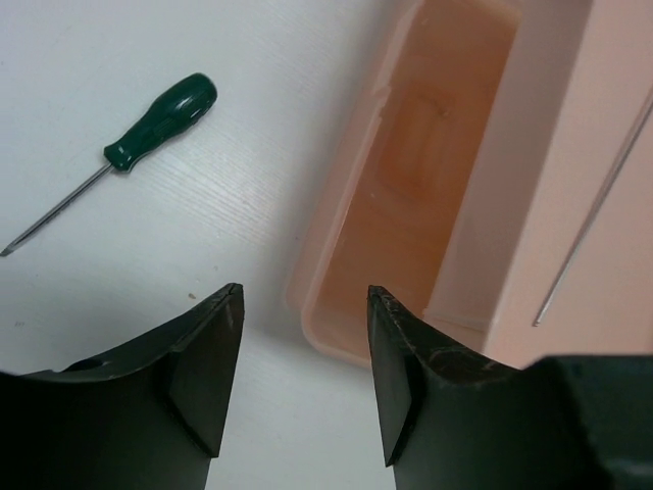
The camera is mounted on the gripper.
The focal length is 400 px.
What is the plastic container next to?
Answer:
A screwdriver
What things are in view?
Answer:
A screwdriver, a pinkish plastic container, a thin metal rod and two gripper fingers are in view on a white surface.
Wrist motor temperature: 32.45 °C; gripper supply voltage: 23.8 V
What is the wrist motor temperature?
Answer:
The wrist motor temperature is 32.45 °C.
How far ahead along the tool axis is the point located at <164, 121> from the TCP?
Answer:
18 cm.
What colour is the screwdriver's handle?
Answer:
Dark green
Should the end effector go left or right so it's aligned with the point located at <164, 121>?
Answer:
Left.
